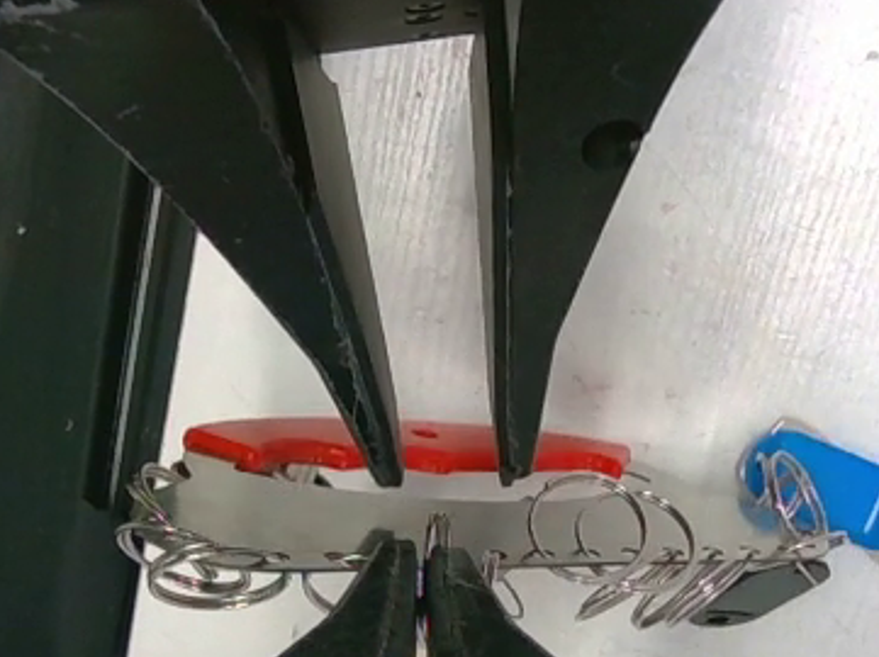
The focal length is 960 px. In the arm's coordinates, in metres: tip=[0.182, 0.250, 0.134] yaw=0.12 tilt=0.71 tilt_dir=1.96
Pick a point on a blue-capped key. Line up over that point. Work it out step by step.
Blue-capped key: pixel (870, 502)
Going straight down, the gripper lands at: (457, 524)
Offset right in the image ≈ 0.091 m
Offset up in the image ≈ -0.014 m, ignoring height (the point only appears above the landing spot because of the viewpoint)
Image right, in the arm's axes = (cos(yaw), sin(yaw)) = (cos(0.12), sin(0.12)) = (0.993, 0.120)
Image up, in the arm's axes = (-sin(yaw), cos(yaw)) = (-0.120, 0.993)
Move = offset right × image right + offset up × image up = 0.091 × (0.993, 0.120) + (-0.014) × (-0.120, 0.993) = (0.092, -0.003) m
Goal = tip + move = (0.182, 0.250) + (0.092, -0.003) = (0.274, 0.247) m
Distance to move = √(0.092² + (-0.003)²) = 0.092 m
Lined up already (within 0.02 m)? 0.092 ≥ 0.02, so no
